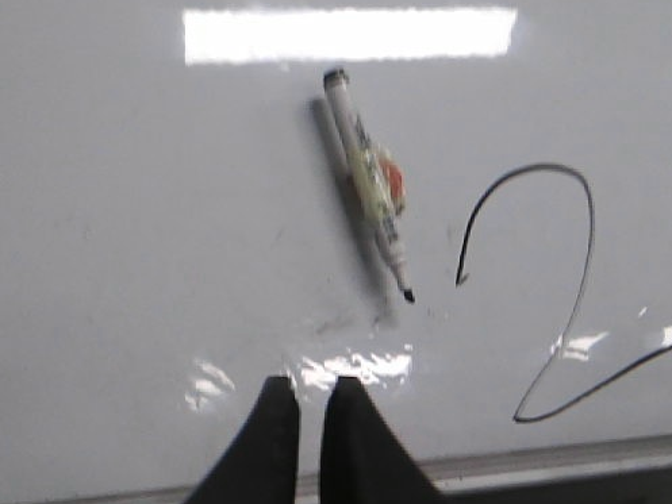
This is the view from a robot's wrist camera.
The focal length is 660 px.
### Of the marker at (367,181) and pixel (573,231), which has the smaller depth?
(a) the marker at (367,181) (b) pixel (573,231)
(a)

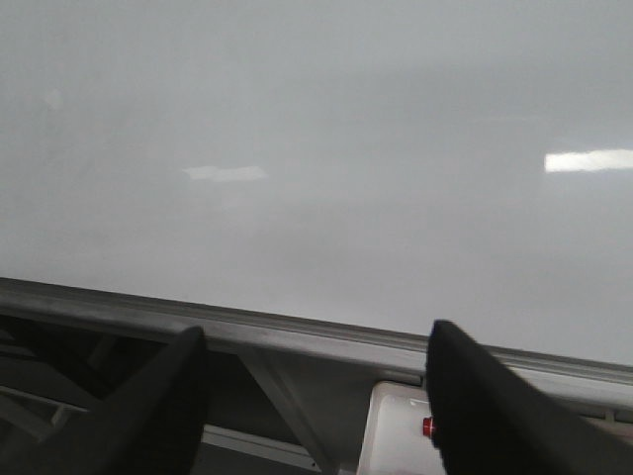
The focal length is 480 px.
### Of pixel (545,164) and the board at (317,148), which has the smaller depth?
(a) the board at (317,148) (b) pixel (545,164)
(b)

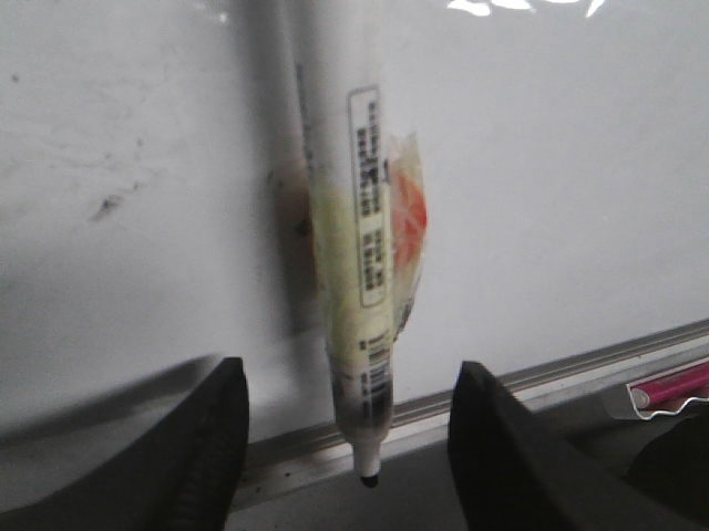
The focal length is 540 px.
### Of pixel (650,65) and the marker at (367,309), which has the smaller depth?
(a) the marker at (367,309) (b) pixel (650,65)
(a)

